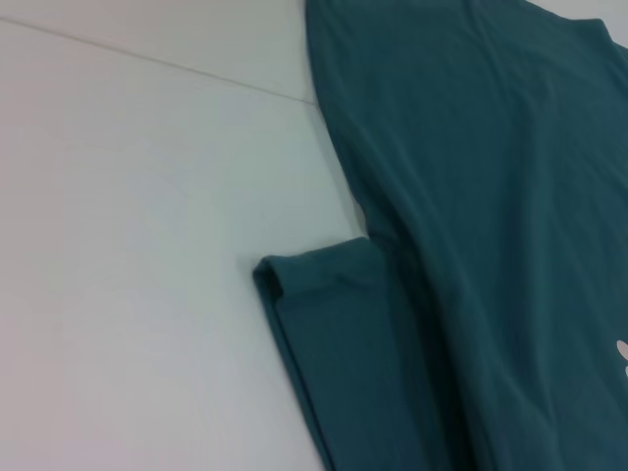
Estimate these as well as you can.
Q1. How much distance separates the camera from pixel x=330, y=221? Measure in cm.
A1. around 29.8 centimeters

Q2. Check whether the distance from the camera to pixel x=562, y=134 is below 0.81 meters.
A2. yes

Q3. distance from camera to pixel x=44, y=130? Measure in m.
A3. around 0.258 meters

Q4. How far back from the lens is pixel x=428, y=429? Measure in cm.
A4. around 24.3 centimeters

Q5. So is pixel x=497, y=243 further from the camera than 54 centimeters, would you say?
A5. no

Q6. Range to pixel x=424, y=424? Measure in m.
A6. around 0.244 meters

